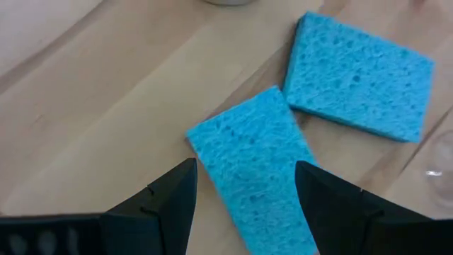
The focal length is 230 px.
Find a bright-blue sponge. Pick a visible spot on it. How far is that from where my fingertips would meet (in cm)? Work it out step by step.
Where the fingertips would meet: pixel (249, 169), depth: about 11.0 cm
Bright-blue sponge: pixel (357, 82), depth: about 16.5 cm
Forward = object depth - fingertip depth = 16.5 - 11.0 = 5.5 cm
Right of the fingertips: about 8.4 cm
Down from the fingertips: about -5.3 cm
Straight-line distance = sqrt(forward^2 + right^2 + down^2) = sqrt(5.5^2 + 8.4^2 + (-5.3)^2) = 11.4 cm
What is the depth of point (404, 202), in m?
0.189
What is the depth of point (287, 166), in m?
0.152
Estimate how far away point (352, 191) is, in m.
0.073
